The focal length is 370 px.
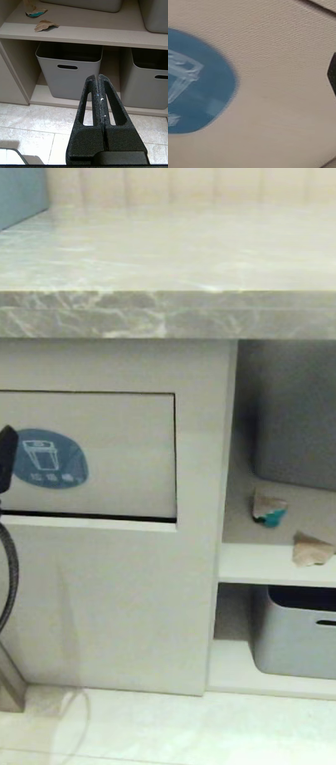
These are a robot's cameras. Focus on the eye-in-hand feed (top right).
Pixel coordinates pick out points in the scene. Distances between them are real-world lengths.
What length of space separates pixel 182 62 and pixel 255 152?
0.10 meters

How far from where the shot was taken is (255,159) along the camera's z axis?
286mm

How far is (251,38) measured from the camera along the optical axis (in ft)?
0.69

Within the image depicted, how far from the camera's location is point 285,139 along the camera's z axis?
0.28 metres

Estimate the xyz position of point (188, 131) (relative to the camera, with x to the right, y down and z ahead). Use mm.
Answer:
(-44, 33, 254)

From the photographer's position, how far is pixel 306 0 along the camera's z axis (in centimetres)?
20.2

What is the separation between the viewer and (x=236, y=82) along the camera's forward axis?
0.23 m

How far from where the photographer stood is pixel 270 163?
29.2cm

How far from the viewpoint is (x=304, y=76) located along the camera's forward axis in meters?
0.24

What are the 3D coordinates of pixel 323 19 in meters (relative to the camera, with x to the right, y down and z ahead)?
(0.036, -0.034, 0.210)

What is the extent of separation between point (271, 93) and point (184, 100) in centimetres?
5.5

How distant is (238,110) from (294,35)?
6.4 centimetres

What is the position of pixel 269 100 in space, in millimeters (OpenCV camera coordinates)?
(10, 11, 246)

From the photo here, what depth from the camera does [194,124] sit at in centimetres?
25.0

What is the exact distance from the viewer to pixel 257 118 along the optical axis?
10.09 inches
